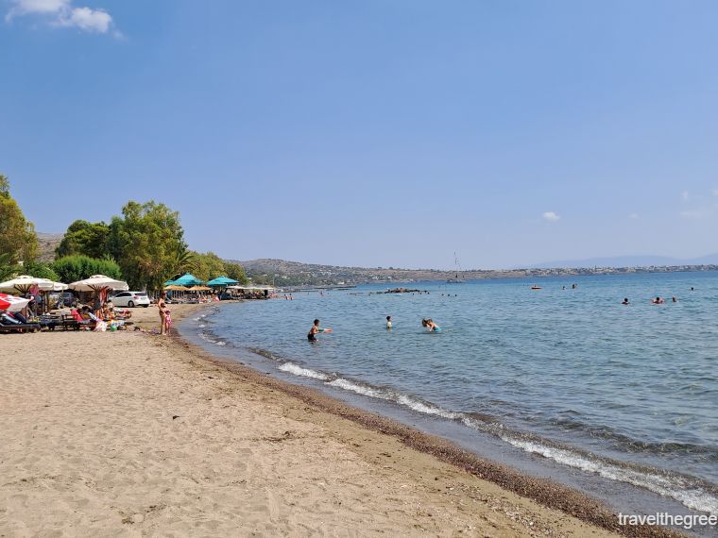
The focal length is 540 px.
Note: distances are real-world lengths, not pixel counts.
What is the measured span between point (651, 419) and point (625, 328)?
1755 centimetres

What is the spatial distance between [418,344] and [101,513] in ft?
53.5

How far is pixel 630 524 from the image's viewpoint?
5171mm

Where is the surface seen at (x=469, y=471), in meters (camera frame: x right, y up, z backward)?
(1.29, -2.40, -6.45)

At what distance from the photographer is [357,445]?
23.4ft

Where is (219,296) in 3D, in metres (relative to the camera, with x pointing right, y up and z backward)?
(-18.93, -3.80, -71.97)

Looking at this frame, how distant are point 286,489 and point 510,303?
5010cm

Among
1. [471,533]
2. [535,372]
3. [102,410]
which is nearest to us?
[471,533]

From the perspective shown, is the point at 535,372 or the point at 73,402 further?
the point at 535,372

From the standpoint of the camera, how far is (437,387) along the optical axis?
39.7 ft

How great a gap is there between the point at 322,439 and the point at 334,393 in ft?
14.2

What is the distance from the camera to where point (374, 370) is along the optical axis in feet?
47.7

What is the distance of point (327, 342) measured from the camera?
847 inches

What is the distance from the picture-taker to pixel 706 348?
58.2 feet

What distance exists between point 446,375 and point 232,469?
876 centimetres

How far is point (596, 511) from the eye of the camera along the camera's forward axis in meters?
5.40

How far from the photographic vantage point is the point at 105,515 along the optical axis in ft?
13.9

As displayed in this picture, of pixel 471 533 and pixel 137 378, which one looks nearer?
pixel 471 533

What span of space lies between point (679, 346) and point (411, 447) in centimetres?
1469

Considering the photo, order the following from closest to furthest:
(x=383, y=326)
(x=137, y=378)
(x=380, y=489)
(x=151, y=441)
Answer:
(x=380, y=489)
(x=151, y=441)
(x=137, y=378)
(x=383, y=326)

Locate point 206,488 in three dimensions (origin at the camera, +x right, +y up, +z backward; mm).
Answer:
(-1431, -2058, -4965)

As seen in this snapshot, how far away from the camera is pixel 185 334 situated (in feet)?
78.8

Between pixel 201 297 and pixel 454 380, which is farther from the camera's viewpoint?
pixel 201 297
